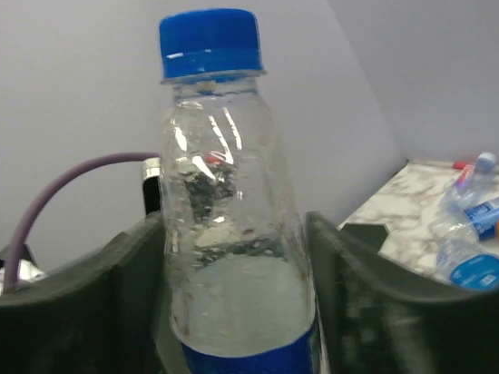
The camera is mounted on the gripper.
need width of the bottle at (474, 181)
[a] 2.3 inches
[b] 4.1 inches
a
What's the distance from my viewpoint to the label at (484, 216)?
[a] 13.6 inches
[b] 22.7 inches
b
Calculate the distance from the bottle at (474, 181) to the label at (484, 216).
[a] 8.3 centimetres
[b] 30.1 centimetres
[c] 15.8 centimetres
c
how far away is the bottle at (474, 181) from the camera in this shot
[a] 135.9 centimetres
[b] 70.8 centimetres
b
